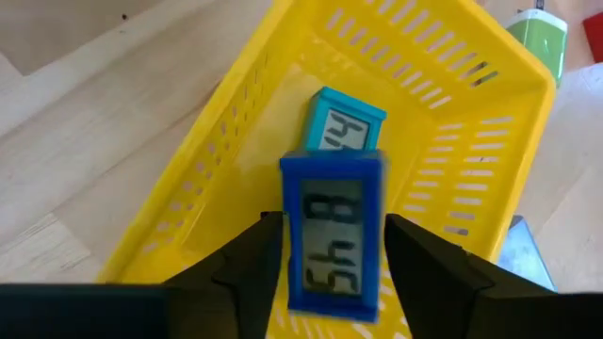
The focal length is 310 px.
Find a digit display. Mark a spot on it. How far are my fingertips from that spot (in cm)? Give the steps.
Where the fingertips would meet: at (332, 226), depth ≈ 11.0 cm
Digit display: at (334, 235), depth ≈ 10.6 cm
Forward = object depth - fingertip depth = 10.6 - 11.0 = -0.4 cm
Right of the fingertips ≈ 0.0 cm
Down from the fingertips ≈ 0.3 cm
Total distance = √(forward² + right² + down²) = √((-0.4)² + 0.0² + 0.3²) = 0.5 cm
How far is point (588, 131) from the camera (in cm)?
22.6
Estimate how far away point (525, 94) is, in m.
0.13
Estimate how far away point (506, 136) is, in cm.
13.1
